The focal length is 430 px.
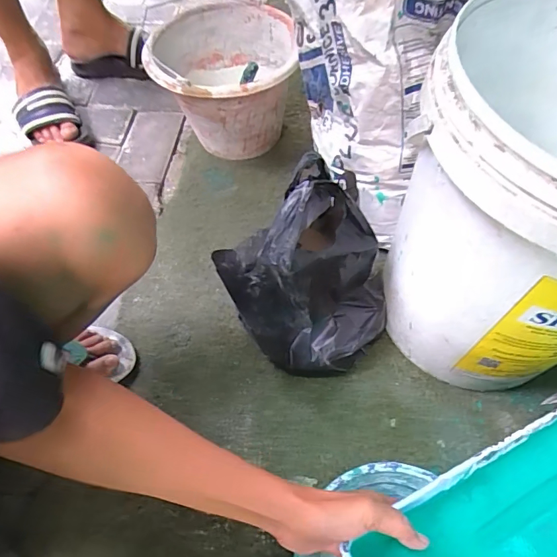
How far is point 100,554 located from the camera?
1.562 feet

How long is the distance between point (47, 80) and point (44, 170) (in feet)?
2.21

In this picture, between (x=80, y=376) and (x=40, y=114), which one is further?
(x=40, y=114)

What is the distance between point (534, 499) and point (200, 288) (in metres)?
0.50

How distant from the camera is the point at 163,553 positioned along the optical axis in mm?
470

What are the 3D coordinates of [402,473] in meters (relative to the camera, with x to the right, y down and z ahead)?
(0.137, 0.217, 0.454)

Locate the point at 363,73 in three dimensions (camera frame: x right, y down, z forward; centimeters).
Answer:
(9.7, -23.0, 50.0)

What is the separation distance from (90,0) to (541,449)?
1020 mm

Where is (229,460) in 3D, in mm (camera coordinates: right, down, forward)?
(-40, 147, 340)

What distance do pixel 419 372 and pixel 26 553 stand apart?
0.53 m

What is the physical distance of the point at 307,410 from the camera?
55.4 cm

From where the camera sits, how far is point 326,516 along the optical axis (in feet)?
1.07

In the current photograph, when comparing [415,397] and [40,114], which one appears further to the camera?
[40,114]

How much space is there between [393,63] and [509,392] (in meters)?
0.44

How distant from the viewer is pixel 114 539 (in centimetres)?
48.3

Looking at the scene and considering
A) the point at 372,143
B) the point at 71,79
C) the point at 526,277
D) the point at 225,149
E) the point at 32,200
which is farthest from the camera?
the point at 71,79

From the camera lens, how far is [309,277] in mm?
499

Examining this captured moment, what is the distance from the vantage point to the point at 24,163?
0.30 meters

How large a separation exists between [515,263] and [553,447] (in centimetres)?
22.0

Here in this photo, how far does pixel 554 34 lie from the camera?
1.468 ft

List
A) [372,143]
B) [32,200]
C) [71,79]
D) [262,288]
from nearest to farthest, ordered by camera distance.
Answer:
[32,200] < [262,288] < [372,143] < [71,79]

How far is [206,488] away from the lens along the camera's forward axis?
12.85 inches

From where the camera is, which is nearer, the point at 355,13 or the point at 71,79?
the point at 355,13
